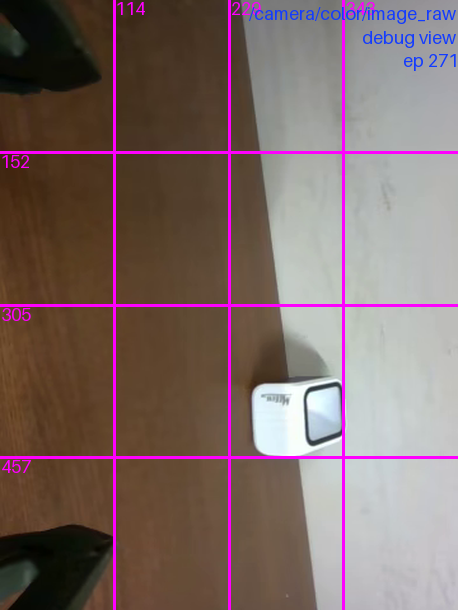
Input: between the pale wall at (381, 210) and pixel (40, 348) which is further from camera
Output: The pale wall at (381, 210).
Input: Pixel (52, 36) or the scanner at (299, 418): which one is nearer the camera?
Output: Pixel (52, 36).
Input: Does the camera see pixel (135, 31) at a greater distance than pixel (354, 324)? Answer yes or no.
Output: No.
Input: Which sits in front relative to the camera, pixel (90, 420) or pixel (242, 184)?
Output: Pixel (90, 420).
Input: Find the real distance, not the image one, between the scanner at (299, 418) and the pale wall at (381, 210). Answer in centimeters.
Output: Roughly 29.2 cm.
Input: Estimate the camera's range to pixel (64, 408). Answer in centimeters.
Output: Roughly 28.7 cm.
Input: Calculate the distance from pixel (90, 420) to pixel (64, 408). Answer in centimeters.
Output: Roughly 2.6 cm.
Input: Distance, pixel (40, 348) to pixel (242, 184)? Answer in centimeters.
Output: Roughly 36.5 cm.
